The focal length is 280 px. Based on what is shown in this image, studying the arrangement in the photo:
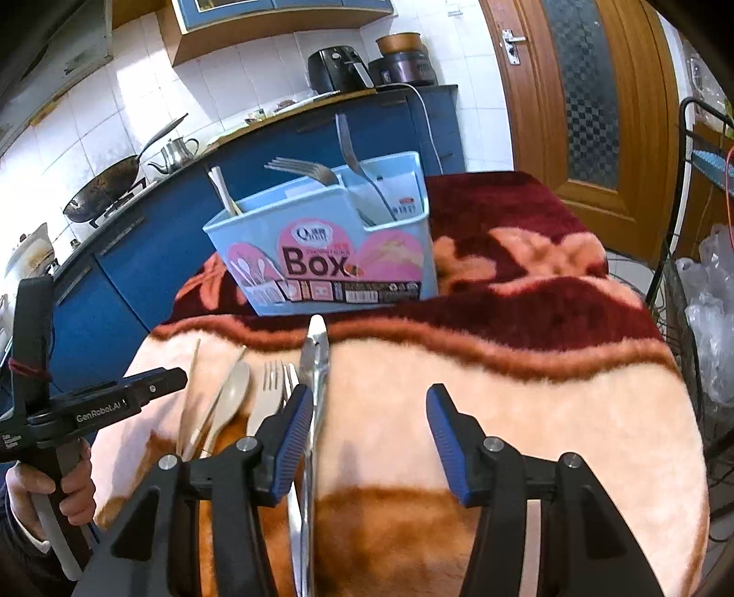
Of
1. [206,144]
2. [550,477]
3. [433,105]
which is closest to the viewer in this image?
[550,477]

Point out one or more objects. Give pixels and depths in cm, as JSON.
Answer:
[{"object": "beige spoon", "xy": [232, 391], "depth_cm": 19.7}, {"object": "light blue plastic utensil box", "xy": [330, 257], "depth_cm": 20.8}, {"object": "beige fork", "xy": [271, 395], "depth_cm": 18.8}]

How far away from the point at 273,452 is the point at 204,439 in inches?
5.97

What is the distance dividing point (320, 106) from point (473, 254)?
2.538ft

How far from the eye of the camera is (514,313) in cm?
18.4

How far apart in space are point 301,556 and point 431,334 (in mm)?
164

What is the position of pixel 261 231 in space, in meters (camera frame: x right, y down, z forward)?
(-0.082, -0.067, 0.199)

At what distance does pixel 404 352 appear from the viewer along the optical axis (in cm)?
19.0

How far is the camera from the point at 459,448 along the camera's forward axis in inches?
3.01

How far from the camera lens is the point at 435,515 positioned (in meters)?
0.111

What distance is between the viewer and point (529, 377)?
0.148 metres

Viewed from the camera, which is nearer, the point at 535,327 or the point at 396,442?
the point at 396,442

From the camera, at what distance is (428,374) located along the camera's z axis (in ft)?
0.567

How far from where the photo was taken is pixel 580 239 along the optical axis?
0.730 ft

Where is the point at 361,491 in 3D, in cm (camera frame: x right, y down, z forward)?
(-0.3, 9.2, 13.0)

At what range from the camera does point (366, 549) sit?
10.4cm

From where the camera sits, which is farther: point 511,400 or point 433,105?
point 433,105

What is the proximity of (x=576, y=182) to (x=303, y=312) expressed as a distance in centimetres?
133.2
